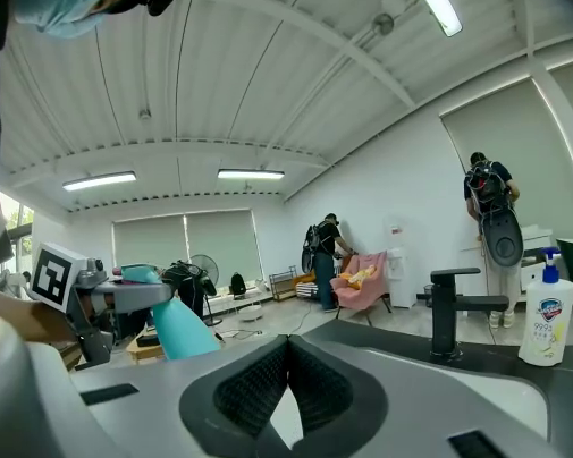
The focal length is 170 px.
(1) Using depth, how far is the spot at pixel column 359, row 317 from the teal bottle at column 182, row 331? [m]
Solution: 2.47
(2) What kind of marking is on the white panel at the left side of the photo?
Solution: A black-and-white square fiducial marker
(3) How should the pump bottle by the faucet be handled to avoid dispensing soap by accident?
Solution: Grip its body, not the pump
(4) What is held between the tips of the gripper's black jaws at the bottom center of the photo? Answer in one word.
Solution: Nothing
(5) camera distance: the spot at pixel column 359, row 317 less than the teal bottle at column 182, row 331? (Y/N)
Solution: N
